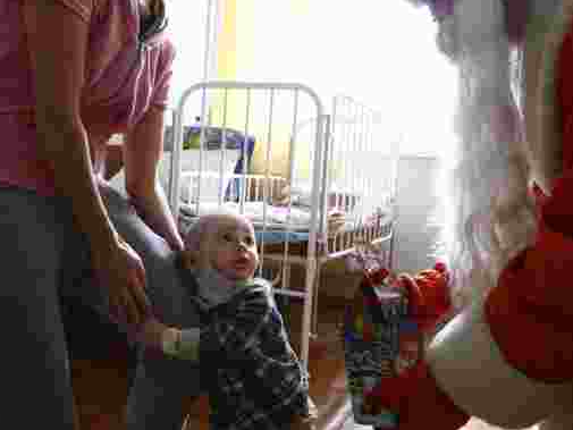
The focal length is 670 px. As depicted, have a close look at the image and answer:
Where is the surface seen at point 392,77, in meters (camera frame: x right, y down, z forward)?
(0.56, -0.72, 3.52)

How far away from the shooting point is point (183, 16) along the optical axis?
3.82m

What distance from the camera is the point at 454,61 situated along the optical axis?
26.2 inches

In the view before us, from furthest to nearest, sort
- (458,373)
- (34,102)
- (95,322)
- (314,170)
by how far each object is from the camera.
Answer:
(95,322) > (314,170) > (34,102) > (458,373)

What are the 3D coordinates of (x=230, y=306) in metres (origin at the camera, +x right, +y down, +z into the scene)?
(-0.10, 0.17, 1.22)

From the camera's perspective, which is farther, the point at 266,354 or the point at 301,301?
the point at 301,301

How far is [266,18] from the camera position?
3.67m

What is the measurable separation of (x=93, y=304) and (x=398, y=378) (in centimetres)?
74

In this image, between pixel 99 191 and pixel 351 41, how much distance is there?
2.58m

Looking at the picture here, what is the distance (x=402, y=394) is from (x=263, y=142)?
3.04 metres

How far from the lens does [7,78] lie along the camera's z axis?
107 cm

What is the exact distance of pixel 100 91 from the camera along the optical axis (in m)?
1.16

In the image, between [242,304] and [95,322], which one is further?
[95,322]

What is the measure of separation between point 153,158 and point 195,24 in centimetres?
268

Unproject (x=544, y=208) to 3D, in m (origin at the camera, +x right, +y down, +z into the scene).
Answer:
(0.20, -0.01, 0.52)

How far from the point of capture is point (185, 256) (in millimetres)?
1307

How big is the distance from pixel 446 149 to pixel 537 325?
10.1 inches

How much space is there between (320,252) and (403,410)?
1.59m

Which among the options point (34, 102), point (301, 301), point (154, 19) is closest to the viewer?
point (34, 102)

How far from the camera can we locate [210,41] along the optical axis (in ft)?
13.0

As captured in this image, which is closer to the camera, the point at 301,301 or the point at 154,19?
the point at 154,19

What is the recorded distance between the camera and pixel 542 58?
574mm

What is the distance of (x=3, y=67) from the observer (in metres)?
1.08
